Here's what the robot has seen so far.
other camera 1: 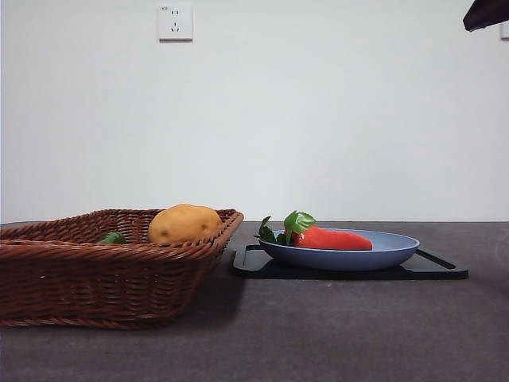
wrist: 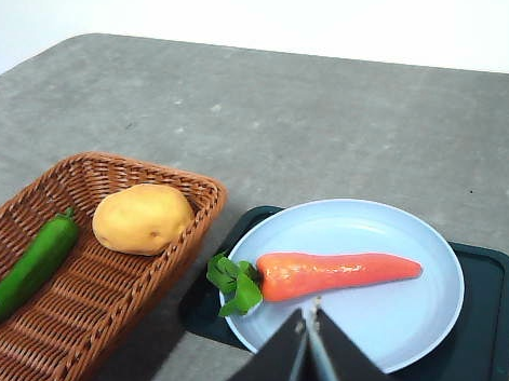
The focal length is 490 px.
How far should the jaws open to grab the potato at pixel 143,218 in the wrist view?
0.088 m
